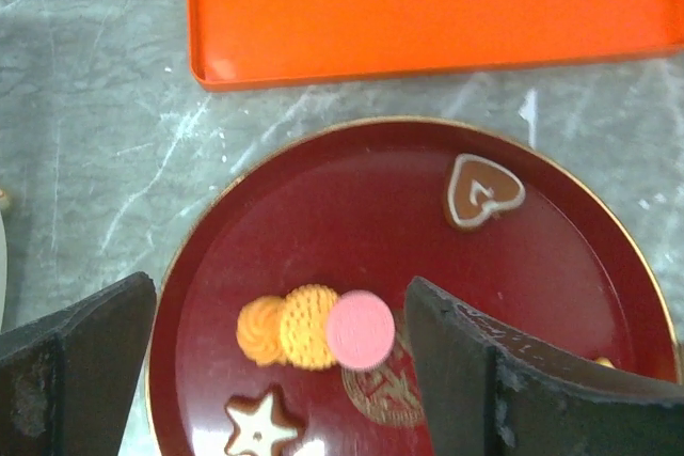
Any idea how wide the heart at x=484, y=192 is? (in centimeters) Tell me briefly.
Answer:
Maybe 4.2 cm.
